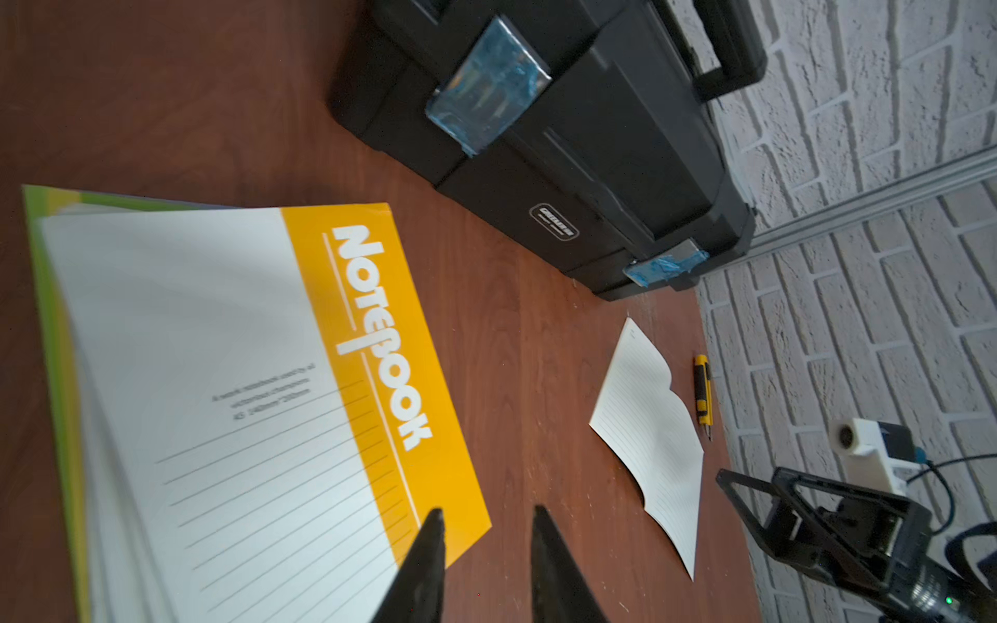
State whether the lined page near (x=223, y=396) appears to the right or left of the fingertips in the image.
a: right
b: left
b
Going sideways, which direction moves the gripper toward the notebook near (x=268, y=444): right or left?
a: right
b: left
b
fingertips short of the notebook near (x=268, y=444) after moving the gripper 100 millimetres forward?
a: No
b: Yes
a
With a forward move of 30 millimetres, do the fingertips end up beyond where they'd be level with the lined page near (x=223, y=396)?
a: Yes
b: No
b
